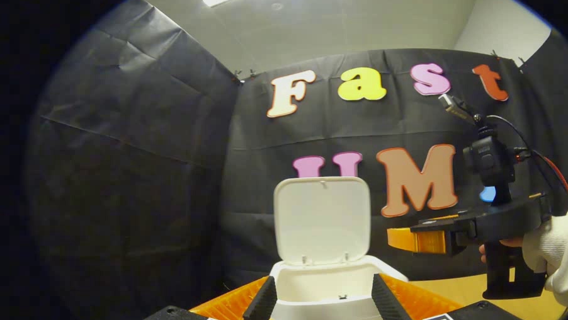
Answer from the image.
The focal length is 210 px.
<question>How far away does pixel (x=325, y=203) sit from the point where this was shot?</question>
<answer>0.347 metres from the camera.</answer>
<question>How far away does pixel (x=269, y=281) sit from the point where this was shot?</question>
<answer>0.122 metres from the camera.</answer>
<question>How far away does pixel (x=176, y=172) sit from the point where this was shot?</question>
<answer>0.701 metres from the camera.</answer>
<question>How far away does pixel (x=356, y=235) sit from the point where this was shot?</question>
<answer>0.336 metres from the camera.</answer>
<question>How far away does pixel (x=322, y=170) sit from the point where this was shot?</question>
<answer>0.784 metres from the camera.</answer>
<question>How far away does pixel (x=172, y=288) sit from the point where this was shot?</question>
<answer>0.531 metres from the camera.</answer>
